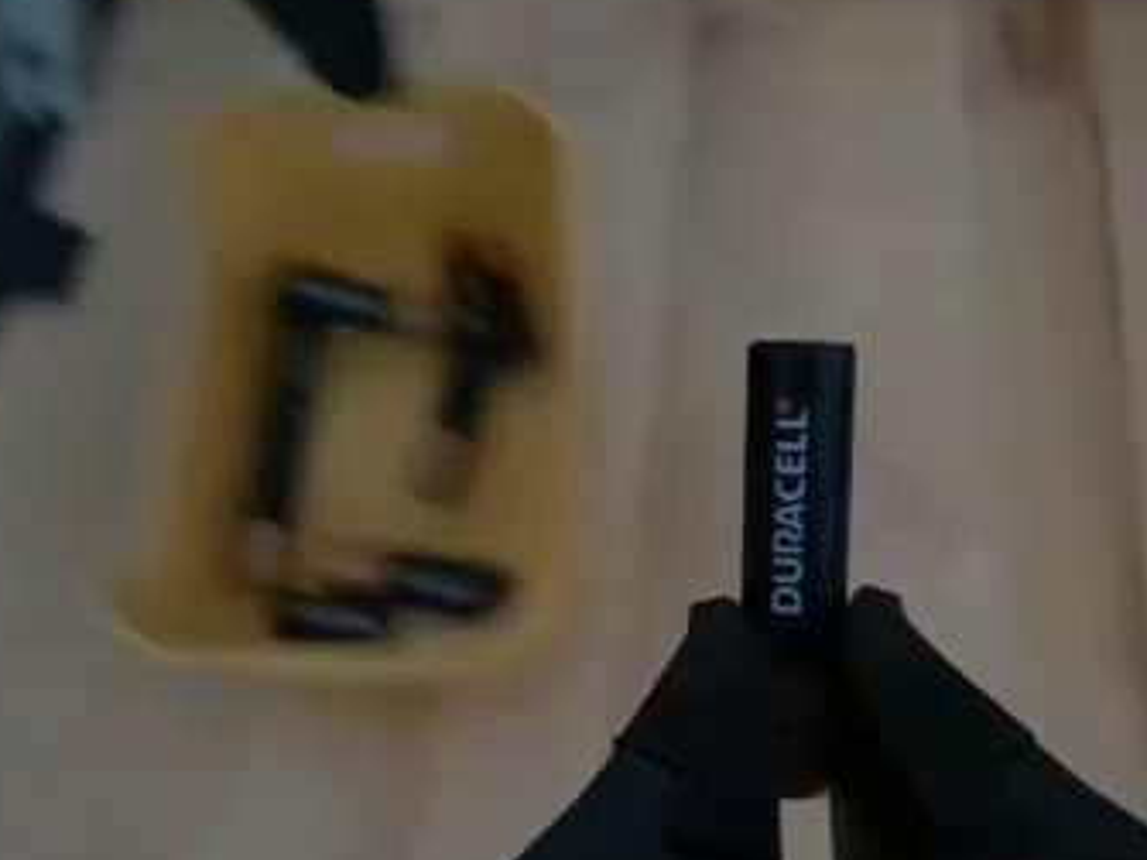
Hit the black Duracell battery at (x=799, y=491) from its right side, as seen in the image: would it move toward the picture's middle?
yes
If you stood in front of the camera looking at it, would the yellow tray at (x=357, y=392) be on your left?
no
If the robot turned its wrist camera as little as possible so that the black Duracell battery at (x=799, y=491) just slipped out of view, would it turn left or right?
left
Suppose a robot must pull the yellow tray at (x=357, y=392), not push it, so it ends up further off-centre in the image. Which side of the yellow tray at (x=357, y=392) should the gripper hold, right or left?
left
